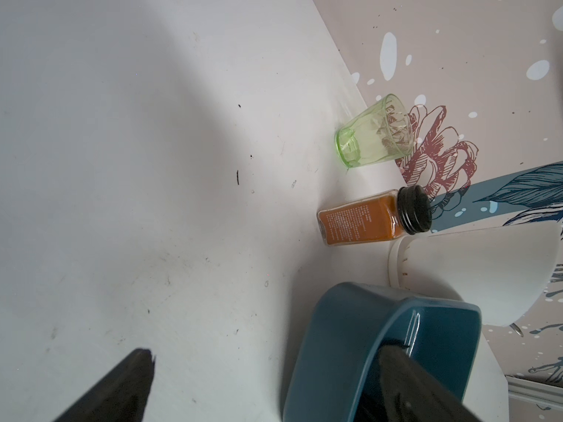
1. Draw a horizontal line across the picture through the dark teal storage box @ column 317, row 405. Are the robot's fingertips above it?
yes
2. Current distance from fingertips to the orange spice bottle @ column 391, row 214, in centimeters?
approx. 19.0 cm
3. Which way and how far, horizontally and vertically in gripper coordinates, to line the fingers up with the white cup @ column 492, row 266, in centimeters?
right: 25.9 cm, down: 8.9 cm
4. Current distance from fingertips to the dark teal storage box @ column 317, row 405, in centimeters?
approx. 11.8 cm
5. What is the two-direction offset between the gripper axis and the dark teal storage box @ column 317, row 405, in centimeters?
right: 3.5 cm, down: 10.6 cm
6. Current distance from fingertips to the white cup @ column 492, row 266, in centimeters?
approx. 32.1 cm
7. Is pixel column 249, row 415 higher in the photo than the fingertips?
no
